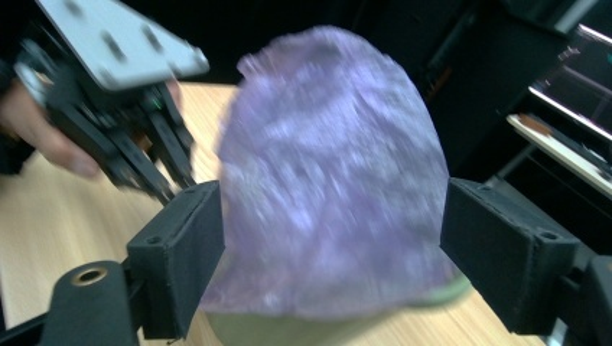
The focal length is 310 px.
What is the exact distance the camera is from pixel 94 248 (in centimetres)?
31.2

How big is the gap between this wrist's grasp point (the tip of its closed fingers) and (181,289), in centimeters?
6.0

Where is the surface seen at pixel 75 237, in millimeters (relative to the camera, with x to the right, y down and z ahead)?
(-230, 64, 312)

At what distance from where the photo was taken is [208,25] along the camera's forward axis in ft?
4.52

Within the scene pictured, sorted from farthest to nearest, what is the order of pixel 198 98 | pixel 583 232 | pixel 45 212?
pixel 583 232
pixel 198 98
pixel 45 212

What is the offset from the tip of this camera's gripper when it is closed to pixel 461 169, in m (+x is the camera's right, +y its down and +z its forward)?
(0.889, -0.027, 1.691)

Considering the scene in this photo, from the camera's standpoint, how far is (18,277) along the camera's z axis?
26.8 cm

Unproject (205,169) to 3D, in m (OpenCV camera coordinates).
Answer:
(-0.147, -0.005, 0.463)

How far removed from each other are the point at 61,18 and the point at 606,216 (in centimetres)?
227.4

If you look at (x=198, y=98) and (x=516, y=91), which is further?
(x=516, y=91)

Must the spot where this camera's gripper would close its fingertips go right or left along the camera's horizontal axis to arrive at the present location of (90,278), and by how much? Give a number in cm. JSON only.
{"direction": "left", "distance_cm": 5.0}

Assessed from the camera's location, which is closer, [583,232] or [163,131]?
[163,131]

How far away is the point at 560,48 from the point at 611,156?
0.59 metres

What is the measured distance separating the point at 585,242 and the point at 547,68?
100.9 centimetres

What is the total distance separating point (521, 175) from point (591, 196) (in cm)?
32.2

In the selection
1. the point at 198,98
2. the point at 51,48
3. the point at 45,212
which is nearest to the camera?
the point at 51,48

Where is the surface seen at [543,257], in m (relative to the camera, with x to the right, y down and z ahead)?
(0.048, 0.017, 0.063)

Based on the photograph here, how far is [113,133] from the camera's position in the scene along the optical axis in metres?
0.20

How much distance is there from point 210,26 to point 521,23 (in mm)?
1589

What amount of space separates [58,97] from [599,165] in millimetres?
1950

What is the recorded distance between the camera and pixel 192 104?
22.47 inches

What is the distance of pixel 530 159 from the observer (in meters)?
1.73

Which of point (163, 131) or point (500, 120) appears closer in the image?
point (163, 131)

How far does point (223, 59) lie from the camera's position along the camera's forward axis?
1524 millimetres

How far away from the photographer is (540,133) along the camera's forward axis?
1.44m

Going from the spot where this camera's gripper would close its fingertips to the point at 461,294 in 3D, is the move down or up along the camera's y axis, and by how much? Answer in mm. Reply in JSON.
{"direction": "down", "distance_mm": 69}

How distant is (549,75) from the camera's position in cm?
158.6
